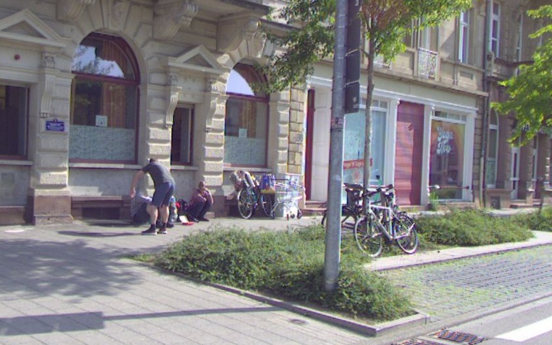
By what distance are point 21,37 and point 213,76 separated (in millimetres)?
5219

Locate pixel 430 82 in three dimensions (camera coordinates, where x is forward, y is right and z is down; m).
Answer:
(23.93, 5.09, -2.94)

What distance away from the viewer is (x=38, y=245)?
9.69 metres

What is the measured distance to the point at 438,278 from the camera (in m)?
10.1

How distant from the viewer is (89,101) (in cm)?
1645

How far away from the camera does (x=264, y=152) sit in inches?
705

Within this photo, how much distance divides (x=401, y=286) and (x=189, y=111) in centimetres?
886

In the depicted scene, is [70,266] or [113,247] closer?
[70,266]

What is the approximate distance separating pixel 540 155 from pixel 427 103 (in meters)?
11.0

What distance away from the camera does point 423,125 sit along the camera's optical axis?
950 inches

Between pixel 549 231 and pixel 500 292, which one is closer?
pixel 500 292

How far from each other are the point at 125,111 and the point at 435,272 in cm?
761

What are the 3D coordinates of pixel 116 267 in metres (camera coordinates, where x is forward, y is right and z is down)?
(8.40, -2.08, 1.20)

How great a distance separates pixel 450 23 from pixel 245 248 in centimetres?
1861

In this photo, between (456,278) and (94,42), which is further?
(94,42)

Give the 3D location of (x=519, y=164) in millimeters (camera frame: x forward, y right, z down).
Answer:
(31363, 10365, -302)

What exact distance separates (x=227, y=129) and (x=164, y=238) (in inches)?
324

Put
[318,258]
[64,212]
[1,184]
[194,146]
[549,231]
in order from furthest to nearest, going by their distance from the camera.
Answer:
[549,231], [194,146], [64,212], [1,184], [318,258]

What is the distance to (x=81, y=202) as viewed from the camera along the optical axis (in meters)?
13.2

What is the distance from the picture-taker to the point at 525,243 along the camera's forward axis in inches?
584

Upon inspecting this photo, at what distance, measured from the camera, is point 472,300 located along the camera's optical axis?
8789 mm

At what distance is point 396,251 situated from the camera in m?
12.2

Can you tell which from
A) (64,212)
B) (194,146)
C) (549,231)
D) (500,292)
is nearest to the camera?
(500,292)
